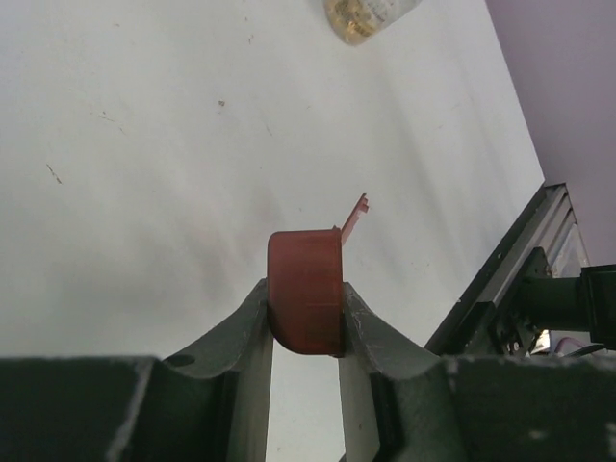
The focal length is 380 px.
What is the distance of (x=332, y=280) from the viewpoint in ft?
0.373

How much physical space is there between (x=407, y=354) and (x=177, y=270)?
0.156m

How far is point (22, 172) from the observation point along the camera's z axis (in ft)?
0.544

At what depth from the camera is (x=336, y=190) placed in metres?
0.295

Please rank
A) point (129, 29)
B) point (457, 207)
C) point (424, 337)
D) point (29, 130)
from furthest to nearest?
point (457, 207)
point (424, 337)
point (129, 29)
point (29, 130)

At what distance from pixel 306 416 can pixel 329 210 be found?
14.5 centimetres

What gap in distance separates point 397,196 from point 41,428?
333 mm

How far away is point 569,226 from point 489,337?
0.375 m

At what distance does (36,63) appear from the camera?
0.575ft

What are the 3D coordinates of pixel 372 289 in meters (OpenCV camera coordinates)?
(0.050, 0.045, 0.305)

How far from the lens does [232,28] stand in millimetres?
252

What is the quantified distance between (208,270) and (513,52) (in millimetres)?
653

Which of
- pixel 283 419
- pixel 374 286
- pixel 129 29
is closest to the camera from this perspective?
pixel 129 29

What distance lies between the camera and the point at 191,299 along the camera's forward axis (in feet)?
0.680

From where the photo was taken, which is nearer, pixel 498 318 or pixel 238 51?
pixel 238 51

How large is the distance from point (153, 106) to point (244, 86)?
67 millimetres

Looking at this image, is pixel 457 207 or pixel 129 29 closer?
pixel 129 29

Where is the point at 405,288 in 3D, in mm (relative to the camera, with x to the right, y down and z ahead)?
(84, 48, 334)

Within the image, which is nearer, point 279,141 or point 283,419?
point 283,419

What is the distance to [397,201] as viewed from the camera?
34.4 cm

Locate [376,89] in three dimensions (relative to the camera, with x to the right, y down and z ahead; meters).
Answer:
(0.061, -0.134, 0.348)

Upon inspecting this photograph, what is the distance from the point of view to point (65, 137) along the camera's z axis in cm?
17.9

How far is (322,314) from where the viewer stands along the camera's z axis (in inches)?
4.44
